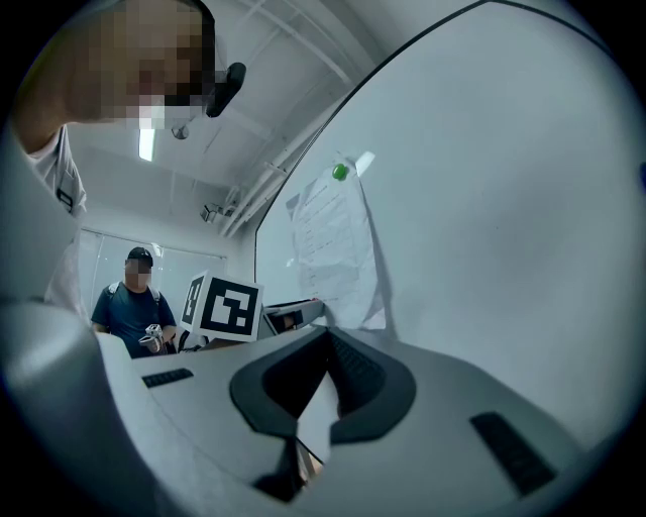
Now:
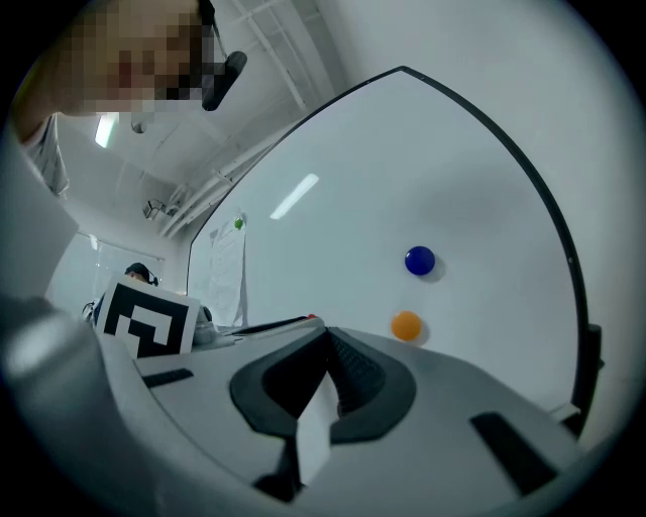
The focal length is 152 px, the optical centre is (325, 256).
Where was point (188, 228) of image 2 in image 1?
[247, 226]
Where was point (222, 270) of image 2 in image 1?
[317, 244]
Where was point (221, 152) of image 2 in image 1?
[268, 148]
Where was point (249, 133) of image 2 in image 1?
[293, 122]
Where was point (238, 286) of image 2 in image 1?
[364, 260]
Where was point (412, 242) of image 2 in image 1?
out of view
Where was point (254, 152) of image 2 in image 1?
[305, 137]
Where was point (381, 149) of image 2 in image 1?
out of view
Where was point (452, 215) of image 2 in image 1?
out of view
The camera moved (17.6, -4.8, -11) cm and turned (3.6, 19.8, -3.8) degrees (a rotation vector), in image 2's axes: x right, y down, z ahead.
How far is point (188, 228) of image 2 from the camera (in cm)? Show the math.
Match in image 1: (247, 226)
Lens distortion: too large to triangulate
Estimated depth ≈ 235.0 cm
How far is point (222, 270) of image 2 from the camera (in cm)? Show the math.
Match in image 1: (317, 244)
Lens distortion: too large to triangulate
Estimated depth ≈ 38.0 cm
